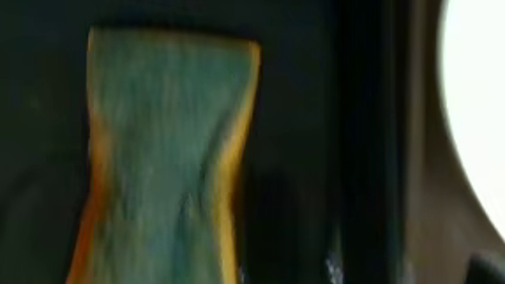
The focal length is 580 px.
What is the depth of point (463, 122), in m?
0.188
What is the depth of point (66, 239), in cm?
19.7
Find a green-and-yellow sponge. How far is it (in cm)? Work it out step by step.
Pixel: (163, 184)
Edges: (90, 180), (234, 192)
Apparent size = sqrt((234 - 90)^2 + (192 - 180)^2) = 144 px
Real size ≈ 4.4 cm
Distance from the camera = focal length * real size / apparent size = 580 * 4.4 / 144 = 17.7 cm
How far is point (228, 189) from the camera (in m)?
0.176
